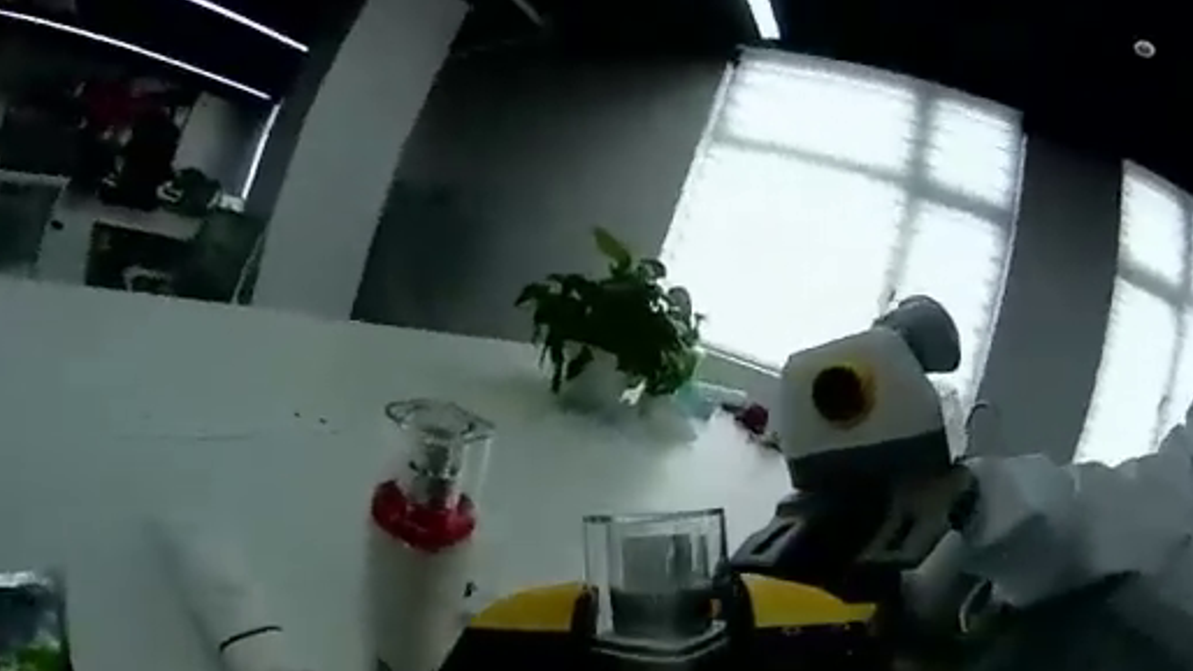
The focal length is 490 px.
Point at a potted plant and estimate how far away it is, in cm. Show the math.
Location: (613, 333)
Opposite edges: (566, 275), (664, 393)
Size in the image = sqrt((664 - 566)^2 + (393 - 275)^2) = 153 px
Real size: about 32.1 cm
Depth = focal length * real size / size in the image = 490 * 32.1 / 153 = 102.8 cm
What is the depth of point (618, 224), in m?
2.673
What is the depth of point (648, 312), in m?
0.981
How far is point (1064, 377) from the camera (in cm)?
179.9
